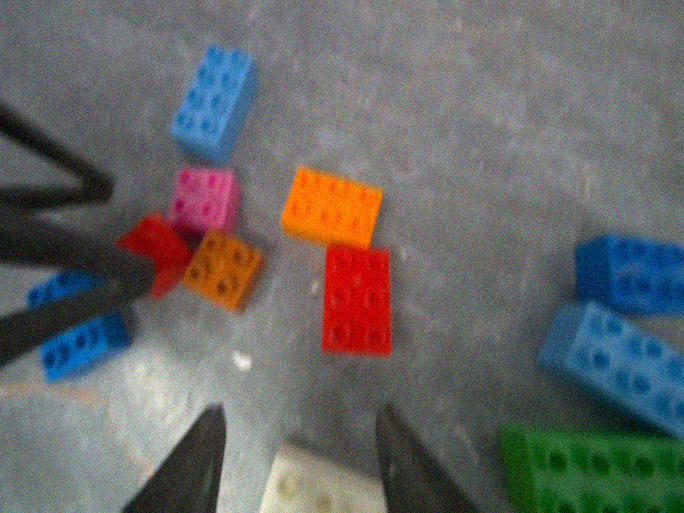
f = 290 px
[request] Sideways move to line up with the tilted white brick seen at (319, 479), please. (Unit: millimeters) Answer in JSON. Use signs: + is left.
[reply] {"left_mm": -8}
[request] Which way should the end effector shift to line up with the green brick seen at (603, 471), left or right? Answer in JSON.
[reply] {"value": "right"}
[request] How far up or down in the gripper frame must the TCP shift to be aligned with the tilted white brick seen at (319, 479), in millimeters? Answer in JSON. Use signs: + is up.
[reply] {"up_mm": -46}
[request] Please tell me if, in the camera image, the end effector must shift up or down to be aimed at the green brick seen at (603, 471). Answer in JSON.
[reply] {"value": "down"}
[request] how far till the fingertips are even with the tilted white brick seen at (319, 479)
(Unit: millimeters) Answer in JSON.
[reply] {"value_mm": 7}
